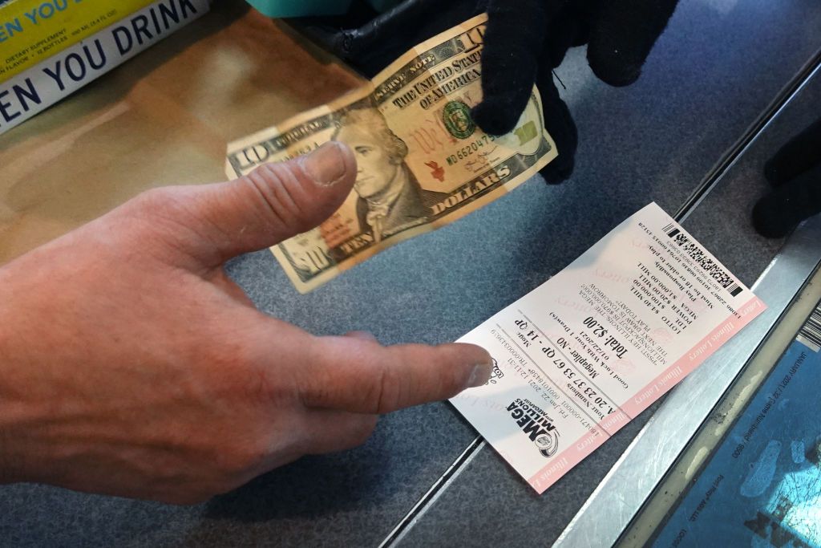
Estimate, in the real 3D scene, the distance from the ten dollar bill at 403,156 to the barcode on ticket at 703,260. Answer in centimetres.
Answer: About 16.1 cm.
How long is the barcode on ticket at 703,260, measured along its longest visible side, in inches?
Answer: About 2.0 in.
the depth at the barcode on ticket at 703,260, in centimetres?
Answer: About 39.0 cm.
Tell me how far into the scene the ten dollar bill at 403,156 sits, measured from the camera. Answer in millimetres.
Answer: About 358 mm.
